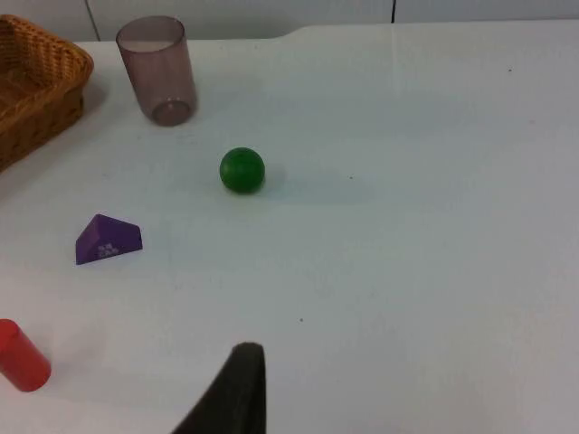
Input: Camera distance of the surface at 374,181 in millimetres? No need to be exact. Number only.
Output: 541
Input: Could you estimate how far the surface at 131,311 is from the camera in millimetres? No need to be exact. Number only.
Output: 461
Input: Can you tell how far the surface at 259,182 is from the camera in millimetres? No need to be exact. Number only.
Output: 525
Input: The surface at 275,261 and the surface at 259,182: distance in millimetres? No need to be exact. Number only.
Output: 86
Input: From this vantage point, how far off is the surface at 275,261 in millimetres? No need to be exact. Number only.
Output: 485
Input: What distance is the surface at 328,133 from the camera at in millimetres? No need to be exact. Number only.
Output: 590
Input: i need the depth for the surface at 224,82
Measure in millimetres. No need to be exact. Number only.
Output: 659
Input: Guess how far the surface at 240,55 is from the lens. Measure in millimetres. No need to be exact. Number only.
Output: 693
